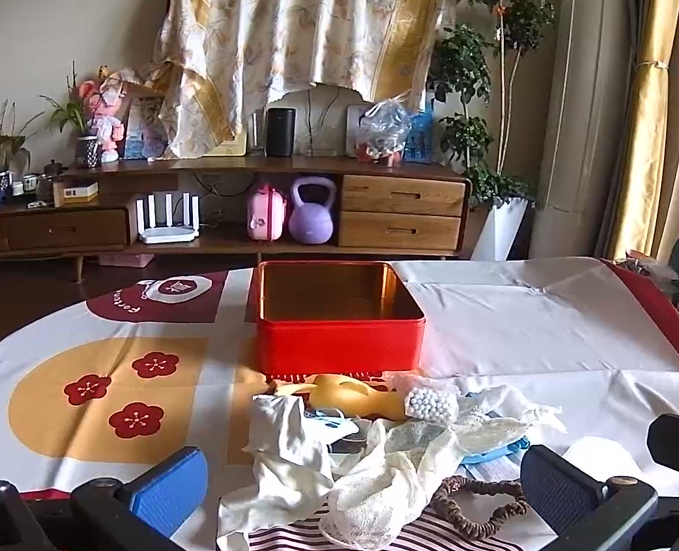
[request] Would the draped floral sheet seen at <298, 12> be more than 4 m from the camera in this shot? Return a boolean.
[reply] False
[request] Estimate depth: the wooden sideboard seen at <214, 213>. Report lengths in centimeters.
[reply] 210
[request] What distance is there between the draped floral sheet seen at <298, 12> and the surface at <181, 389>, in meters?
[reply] 1.77
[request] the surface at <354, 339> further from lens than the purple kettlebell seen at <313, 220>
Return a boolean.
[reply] False
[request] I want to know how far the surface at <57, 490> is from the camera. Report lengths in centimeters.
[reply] 32
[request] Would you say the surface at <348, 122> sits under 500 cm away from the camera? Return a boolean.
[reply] True
